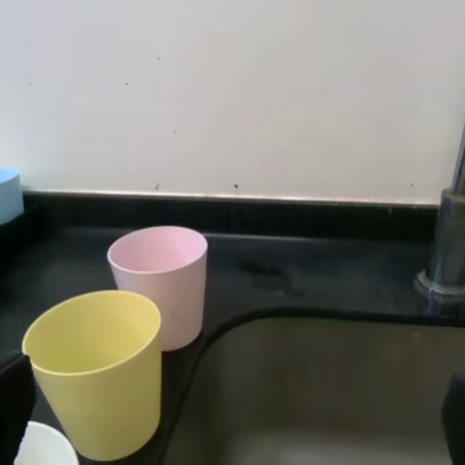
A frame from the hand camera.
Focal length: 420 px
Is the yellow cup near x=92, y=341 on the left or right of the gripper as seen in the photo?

Left

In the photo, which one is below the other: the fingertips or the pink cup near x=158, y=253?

The fingertips

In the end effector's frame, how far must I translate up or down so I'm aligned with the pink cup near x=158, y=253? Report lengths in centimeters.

Down: 10.6 centimeters

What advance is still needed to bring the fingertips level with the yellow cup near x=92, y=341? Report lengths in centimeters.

13.4 centimeters

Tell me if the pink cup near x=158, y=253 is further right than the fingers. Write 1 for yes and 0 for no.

0

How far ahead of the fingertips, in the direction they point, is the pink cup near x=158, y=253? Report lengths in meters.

0.230 meters

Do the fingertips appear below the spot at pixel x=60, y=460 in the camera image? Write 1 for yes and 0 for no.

0

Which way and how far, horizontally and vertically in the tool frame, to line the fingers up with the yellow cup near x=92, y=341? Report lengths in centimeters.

Left: 9.7 centimeters and down: 11.6 centimeters

